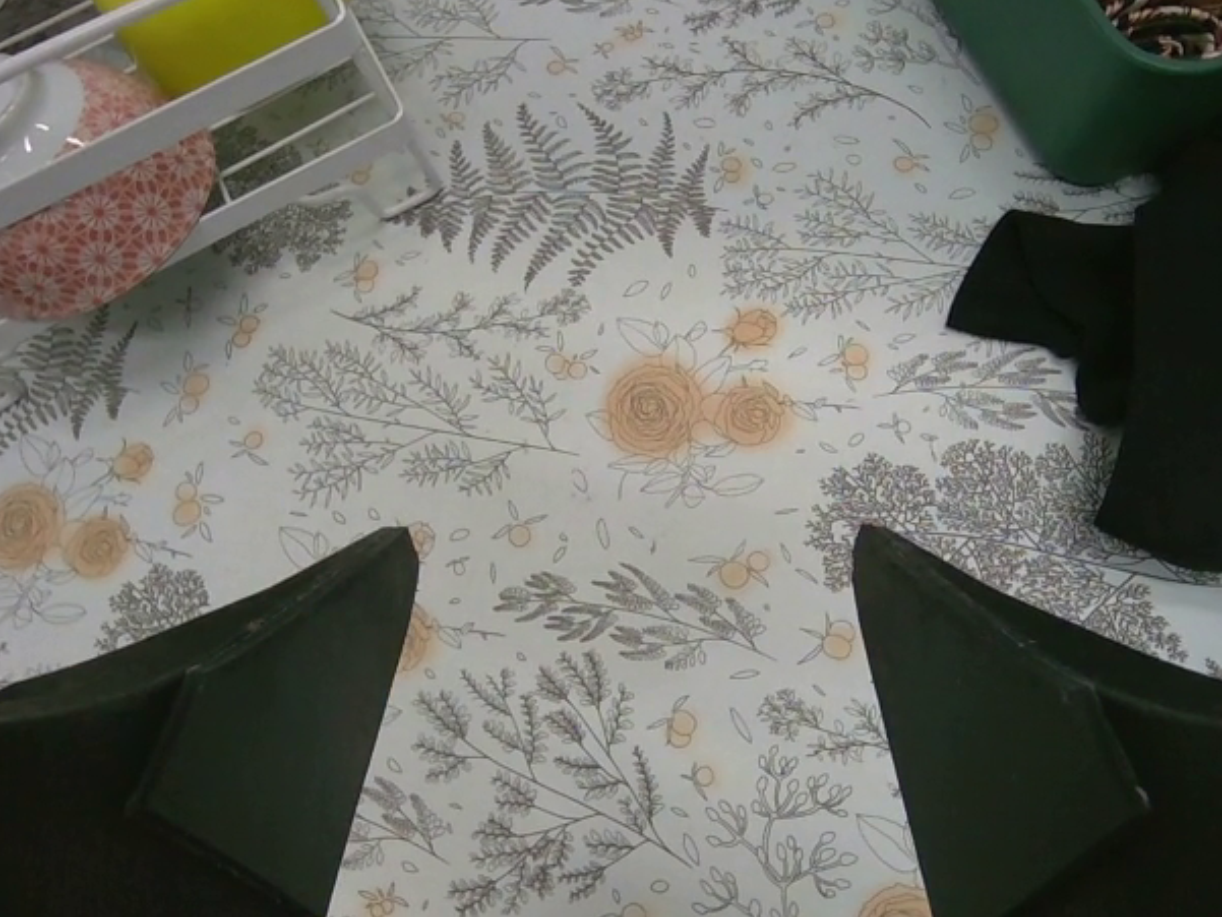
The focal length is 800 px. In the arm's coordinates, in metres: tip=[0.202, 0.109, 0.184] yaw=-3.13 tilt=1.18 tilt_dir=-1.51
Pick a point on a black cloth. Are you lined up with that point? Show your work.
Black cloth: at (1170, 306)
Where the gripper would land, going straight down: (686, 624)
Offset right in the image: about 0.178 m
Offset up in the image: about 0.107 m
Image right, in the arm's axes = (cos(yaw), sin(yaw)) = (cos(-3.13), sin(-3.13)) = (-1.000, -0.012)
Image up, in the arm's axes = (-sin(yaw), cos(yaw)) = (0.012, -1.000)
Move = offset right * image right + offset up * image up = 0.178 * (-1.000, -0.012) + 0.107 * (0.012, -1.000) = (-0.177, -0.109) m
New position = tip + move = (0.202, 0.109) + (-0.177, -0.109) = (0.025, 0.000) m
Length of the move = sqrt((-0.177)^2 + (-0.109)^2) = 0.208 m
Lined up (within 0.02 m)? 0.208 >= 0.02, so no
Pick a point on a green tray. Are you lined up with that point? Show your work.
Green tray: at (1101, 106)
Where the gripper would land, going straight down: (686, 624)
Offset right in the image: about 0.163 m
Offset up in the image: about 0.187 m
Image right, in the arm's axes = (cos(yaw), sin(yaw)) = (cos(-3.13), sin(-3.13)) = (-1.000, -0.012)
Image up, in the arm's axes = (-sin(yaw), cos(yaw)) = (0.012, -1.000)
Move = offset right * image right + offset up * image up = 0.163 * (-1.000, -0.012) + 0.187 * (0.012, -1.000) = (-0.161, -0.189) m
New position = tip + move = (0.202, 0.109) + (-0.161, -0.189) = (0.041, -0.080) m
Length of the move = sqrt((-0.161)^2 + (-0.189)^2) = 0.248 m
Lined up (within 0.02 m)? 0.248 >= 0.02, so no
